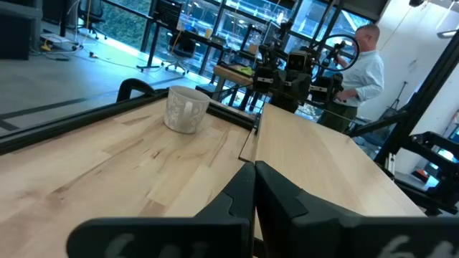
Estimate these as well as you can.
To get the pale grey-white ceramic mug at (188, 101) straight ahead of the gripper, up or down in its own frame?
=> You'd move down.
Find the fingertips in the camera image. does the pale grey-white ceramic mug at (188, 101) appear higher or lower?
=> The pale grey-white ceramic mug at (188, 101) is higher in the camera image.
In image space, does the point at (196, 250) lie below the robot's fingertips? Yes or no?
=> Yes.
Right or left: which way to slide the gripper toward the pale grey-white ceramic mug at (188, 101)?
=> Easy: left.
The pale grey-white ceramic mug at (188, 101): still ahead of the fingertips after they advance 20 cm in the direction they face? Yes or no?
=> Yes.
